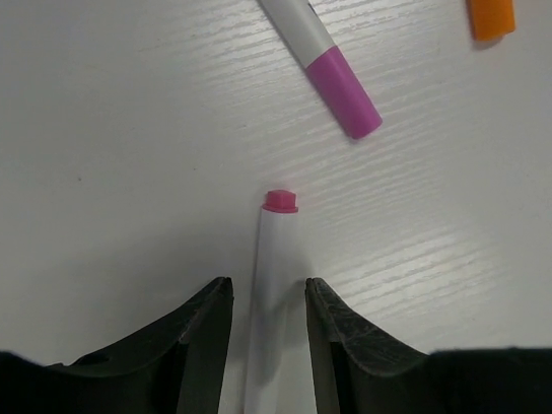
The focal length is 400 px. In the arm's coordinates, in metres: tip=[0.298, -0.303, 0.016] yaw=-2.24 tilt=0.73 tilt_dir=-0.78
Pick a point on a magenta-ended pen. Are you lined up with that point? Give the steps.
Magenta-ended pen: at (291, 12)
Where the gripper would land, going straight down: (266, 284)
Gap right in the picture ≈ 0.009 m
Gap up in the picture ≈ 0.093 m
Picture right, in the arm's axes = (cos(yaw), sin(yaw)) = (cos(-2.24), sin(-2.24)) = (-0.620, -0.784)
Picture up, in the arm's axes = (-sin(yaw), cos(yaw)) = (0.784, -0.620)
Move = gap right · picture right + gap up · picture up = 0.009 · (-0.620, -0.784) + 0.093 · (0.784, -0.620) = (0.067, -0.065) m
New position = tip + move = (0.298, -0.303) + (0.067, -0.065) = (0.365, -0.368) m
Distance to move = √(0.067² + (-0.065)²) = 0.093 m
Lined up (within 0.02 m)? 0.093 ≥ 0.02, so no
